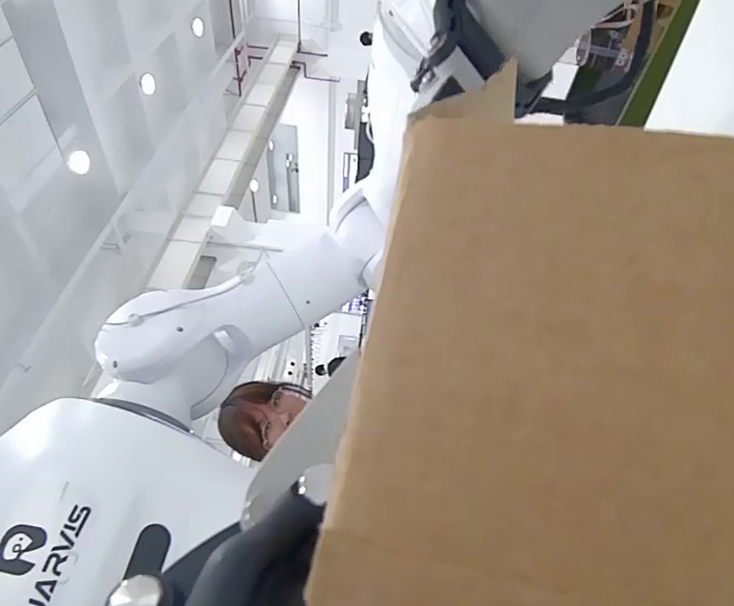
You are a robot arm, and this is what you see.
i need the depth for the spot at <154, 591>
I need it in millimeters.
68 mm
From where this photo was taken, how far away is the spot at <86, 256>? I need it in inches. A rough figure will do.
202 in
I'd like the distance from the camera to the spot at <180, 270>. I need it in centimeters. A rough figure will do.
601 cm
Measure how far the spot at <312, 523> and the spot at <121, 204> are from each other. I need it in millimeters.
6232 mm
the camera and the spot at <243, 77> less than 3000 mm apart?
No
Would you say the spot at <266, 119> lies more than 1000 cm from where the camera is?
No
